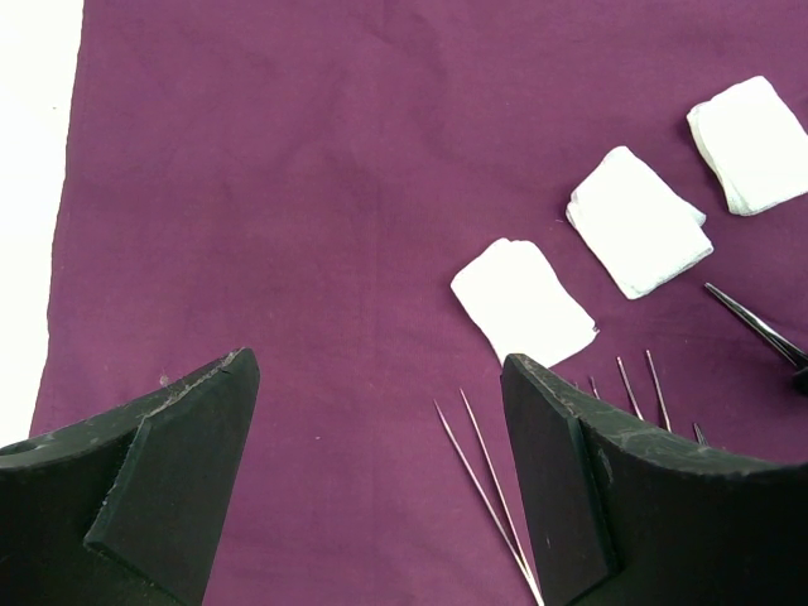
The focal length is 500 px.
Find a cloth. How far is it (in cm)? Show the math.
Pixel: (644, 232)
Opposite edges: (598, 167), (678, 274)
Span in the image = √((678 - 598)² + (274 - 167)²) = 134 px
Physical span ≈ 7.4 cm
Depth = focal length × physical span / span in the image = 500 × 7.4 / 134 = 27.6 cm
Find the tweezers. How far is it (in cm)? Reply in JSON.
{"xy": [514, 546], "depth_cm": 26.1}
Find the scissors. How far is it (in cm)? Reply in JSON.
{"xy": [764, 331], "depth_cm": 27.3}
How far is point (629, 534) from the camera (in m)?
0.07
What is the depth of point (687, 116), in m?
0.29
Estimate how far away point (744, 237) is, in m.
0.28
